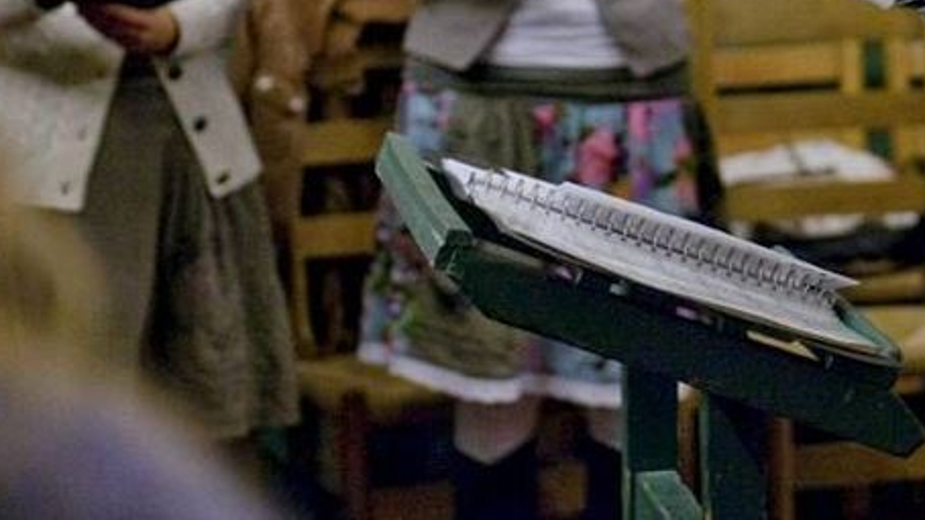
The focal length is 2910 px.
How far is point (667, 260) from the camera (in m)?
2.285
